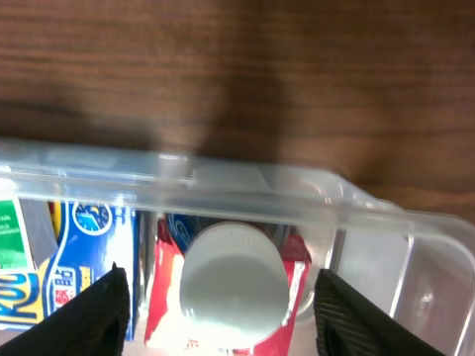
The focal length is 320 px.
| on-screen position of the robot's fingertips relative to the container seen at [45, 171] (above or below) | below |
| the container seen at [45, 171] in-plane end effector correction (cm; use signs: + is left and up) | (9.2, 0.5) |
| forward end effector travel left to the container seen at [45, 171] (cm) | 7.9 |
